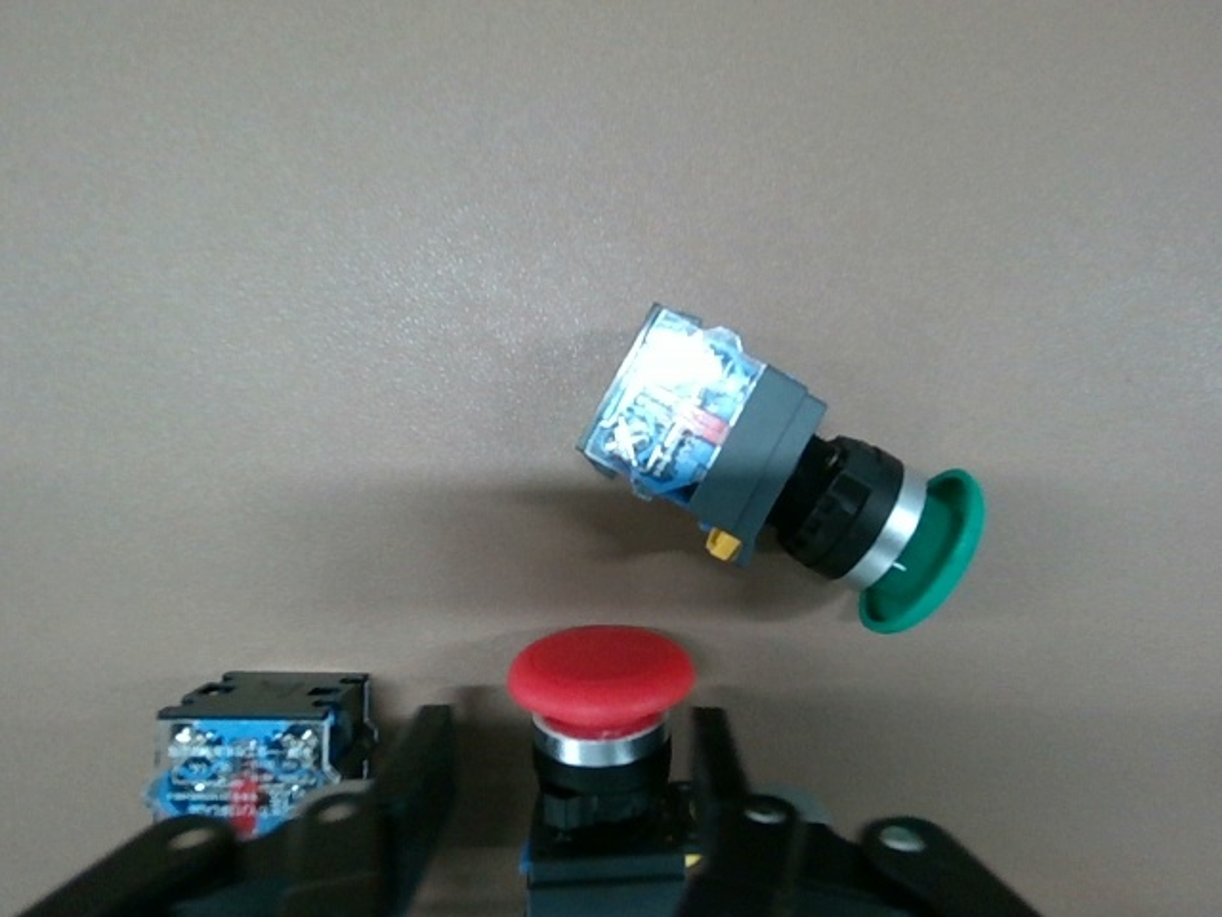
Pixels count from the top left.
(1) How far should the jaws open to grab the red button at pixel column 600, row 682?
Options: 38 millimetres | 84 millimetres
Solution: 38 millimetres
(2) depth from camera for the red button at pixel column 600, row 682
Options: 147 millimetres | 95 millimetres
Solution: 147 millimetres
